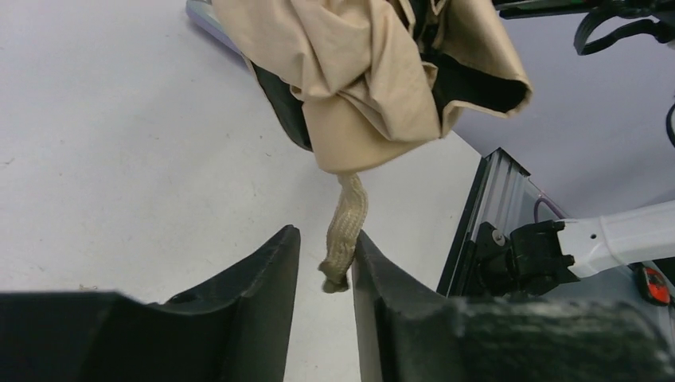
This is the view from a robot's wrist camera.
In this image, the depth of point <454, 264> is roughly 54.5 cm.
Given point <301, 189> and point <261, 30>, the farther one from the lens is point <301, 189>.
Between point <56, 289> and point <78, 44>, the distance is 29.9 cm.
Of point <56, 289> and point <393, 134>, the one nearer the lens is point <393, 134>.
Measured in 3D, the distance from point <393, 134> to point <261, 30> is 4.4 cm.
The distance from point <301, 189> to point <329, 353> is 21.2 cm.
